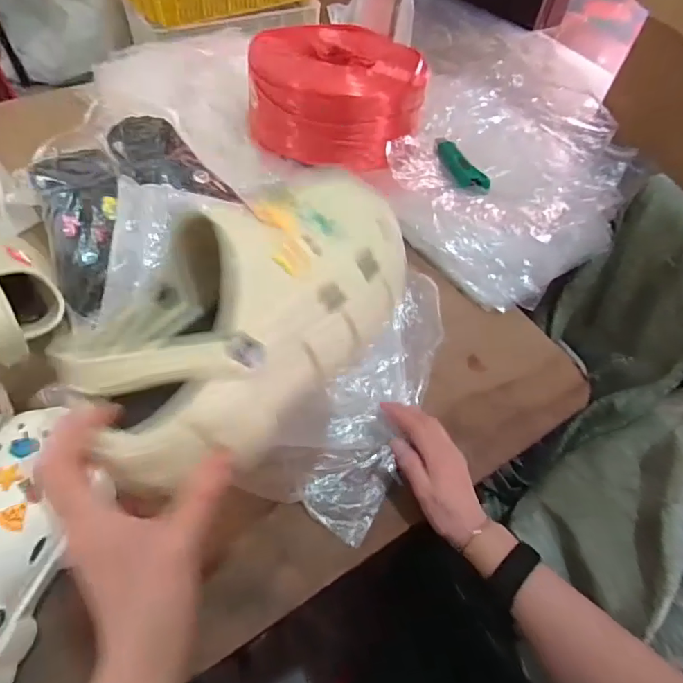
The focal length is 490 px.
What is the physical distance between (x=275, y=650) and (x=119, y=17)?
1.947 m

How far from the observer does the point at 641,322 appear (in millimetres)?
799

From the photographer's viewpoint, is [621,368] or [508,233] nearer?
[508,233]

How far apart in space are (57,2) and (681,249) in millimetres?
2039

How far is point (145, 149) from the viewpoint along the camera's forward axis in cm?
61.4

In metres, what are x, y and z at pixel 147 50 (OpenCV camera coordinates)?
(-0.350, -0.527, 0.891)

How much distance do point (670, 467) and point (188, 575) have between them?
62.8 centimetres

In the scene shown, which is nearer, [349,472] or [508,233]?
[349,472]

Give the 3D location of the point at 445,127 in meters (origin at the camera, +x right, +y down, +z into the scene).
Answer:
(0.174, -0.358, 0.823)

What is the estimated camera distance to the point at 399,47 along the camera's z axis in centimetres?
77.4

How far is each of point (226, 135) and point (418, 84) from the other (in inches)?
11.90

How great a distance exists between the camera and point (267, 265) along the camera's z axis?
0.292 m

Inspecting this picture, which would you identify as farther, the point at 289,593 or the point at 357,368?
the point at 357,368

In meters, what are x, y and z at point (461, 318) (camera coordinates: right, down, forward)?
(0.153, -0.029, 0.629)

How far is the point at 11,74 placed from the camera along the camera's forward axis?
6.025 ft

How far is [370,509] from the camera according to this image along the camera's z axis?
49.9cm

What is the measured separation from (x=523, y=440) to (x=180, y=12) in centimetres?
160.6

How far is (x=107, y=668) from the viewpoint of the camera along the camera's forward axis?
0.857 ft

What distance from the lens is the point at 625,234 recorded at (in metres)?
0.774

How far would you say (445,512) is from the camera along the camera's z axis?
0.466 metres

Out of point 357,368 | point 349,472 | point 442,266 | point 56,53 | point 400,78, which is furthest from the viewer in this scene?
point 56,53

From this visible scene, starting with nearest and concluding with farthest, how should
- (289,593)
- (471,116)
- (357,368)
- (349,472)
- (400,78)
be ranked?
(289,593)
(349,472)
(357,368)
(400,78)
(471,116)

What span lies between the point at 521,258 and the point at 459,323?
0.124 meters
